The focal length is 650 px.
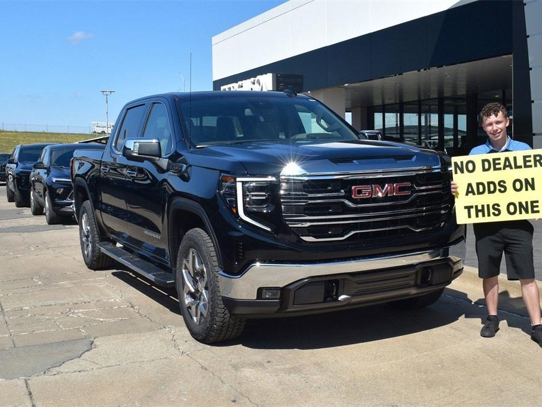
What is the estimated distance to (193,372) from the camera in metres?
4.50

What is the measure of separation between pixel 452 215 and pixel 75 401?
3.11 metres

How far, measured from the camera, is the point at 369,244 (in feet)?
15.3

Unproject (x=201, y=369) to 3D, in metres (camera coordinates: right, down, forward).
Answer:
(-0.49, 1.17, 4.56)

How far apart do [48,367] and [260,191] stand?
199cm

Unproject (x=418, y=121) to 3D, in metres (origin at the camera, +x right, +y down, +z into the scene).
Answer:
(6.97, -3.88, 30.59)

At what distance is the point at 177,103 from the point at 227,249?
203 cm

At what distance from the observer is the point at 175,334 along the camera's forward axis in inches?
214

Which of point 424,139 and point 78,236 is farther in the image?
point 424,139

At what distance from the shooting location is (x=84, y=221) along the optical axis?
8552 mm

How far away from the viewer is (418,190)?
16.0ft

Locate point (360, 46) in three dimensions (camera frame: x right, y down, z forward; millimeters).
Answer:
(3003, -5235, 21719)

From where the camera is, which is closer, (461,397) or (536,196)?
(461,397)

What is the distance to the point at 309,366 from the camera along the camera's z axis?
4577mm

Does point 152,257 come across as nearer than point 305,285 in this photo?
No

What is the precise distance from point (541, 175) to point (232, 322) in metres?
2.62

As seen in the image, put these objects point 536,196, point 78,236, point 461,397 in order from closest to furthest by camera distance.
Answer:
1. point 461,397
2. point 536,196
3. point 78,236

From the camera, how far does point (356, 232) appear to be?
4622 millimetres

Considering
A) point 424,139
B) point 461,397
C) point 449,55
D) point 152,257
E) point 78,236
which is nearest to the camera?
point 461,397

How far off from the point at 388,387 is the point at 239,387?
96 centimetres

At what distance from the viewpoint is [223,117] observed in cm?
596

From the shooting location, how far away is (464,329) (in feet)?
17.8

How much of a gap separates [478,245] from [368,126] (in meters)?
29.3
